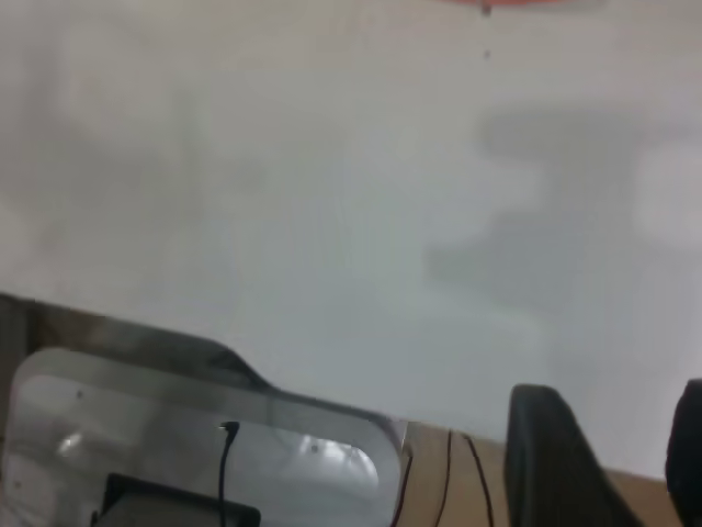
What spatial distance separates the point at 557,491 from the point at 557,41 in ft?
1.202

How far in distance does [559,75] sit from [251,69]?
0.191m

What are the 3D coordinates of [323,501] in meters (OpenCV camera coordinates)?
(-0.027, 0.279, 0.805)

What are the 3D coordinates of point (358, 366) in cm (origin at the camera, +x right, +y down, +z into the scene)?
(0.8, 6.6, 45.4)

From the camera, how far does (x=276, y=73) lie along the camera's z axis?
427 millimetres

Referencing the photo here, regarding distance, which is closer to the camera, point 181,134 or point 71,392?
point 181,134

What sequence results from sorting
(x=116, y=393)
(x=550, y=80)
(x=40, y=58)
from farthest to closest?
(x=116, y=393)
(x=40, y=58)
(x=550, y=80)

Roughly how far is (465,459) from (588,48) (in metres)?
1.018

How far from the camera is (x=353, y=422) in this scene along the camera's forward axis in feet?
2.690

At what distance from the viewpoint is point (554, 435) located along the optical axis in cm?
10.4

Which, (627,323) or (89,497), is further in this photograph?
(89,497)

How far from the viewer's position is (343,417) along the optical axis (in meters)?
0.820

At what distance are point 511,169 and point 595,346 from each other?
0.126 meters

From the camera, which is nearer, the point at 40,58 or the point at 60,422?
the point at 40,58

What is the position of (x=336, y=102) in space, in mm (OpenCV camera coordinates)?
(-6, -106, 425)

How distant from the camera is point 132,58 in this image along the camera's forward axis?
0.437m

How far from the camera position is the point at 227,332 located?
462mm

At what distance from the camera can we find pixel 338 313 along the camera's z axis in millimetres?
449

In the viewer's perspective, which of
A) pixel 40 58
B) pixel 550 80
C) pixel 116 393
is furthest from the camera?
pixel 116 393

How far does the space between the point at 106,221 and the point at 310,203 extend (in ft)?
0.466

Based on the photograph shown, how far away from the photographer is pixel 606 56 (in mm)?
400

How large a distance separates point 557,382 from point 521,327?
0.143 feet

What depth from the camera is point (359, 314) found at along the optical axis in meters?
0.448
